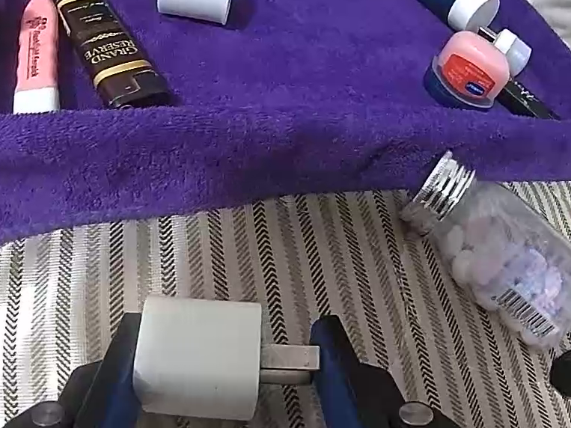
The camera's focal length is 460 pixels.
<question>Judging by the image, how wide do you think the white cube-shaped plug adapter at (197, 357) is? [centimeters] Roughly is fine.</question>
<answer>3 cm</answer>
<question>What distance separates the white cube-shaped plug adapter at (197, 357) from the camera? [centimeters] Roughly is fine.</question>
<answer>10 cm</answer>
